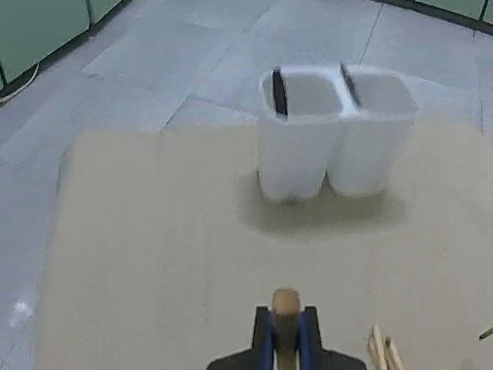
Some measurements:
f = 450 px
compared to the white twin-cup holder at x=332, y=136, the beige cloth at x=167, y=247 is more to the left in this shot.
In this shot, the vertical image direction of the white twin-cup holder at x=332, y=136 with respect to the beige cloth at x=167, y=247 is up.
